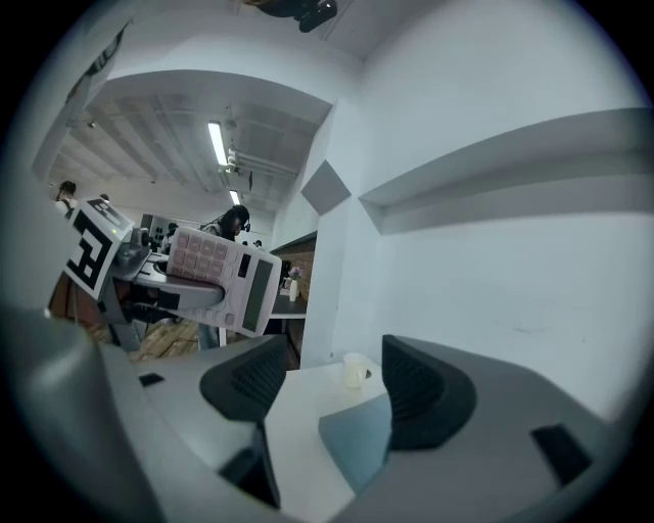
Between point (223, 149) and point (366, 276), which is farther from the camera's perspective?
point (223, 149)

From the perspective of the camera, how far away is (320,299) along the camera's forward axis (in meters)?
0.83

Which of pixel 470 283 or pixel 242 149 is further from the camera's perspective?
pixel 242 149

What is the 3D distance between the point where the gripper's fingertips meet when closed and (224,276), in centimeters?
14.7

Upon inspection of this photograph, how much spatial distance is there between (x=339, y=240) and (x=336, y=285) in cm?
21.4

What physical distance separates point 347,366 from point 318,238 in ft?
2.53

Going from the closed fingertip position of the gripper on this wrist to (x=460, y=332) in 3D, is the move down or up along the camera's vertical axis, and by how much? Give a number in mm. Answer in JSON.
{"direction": "down", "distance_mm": 170}

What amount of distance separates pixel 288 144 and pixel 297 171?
54.5cm

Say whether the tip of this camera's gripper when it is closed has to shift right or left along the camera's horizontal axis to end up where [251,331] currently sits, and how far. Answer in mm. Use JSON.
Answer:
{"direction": "left", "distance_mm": 101}

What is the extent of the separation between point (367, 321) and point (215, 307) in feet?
2.21

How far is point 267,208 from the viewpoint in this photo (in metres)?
4.78

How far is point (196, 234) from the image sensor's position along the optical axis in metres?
0.15

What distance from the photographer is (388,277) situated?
2.173ft

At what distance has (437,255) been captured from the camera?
0.47 m

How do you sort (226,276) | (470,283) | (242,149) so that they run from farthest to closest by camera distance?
(242,149)
(470,283)
(226,276)

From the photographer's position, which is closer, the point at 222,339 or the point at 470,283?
the point at 470,283

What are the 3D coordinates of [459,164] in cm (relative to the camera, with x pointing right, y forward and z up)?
(36.6, 32.6, 27.1)

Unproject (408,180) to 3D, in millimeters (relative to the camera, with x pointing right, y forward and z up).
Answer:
(267, 476, 277)

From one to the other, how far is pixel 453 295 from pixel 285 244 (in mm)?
2576

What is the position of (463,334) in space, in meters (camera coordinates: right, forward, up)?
(0.388, 0.345, -0.227)

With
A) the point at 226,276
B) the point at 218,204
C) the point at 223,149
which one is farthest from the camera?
the point at 218,204

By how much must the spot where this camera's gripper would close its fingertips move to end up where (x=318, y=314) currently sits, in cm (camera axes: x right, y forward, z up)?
(-7.3, 71.1, -25.6)

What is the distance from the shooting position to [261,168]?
2.59 metres

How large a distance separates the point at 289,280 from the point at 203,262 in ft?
6.62

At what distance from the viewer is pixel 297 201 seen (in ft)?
7.29

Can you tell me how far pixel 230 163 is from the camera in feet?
7.61

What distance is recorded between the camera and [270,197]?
4.37m
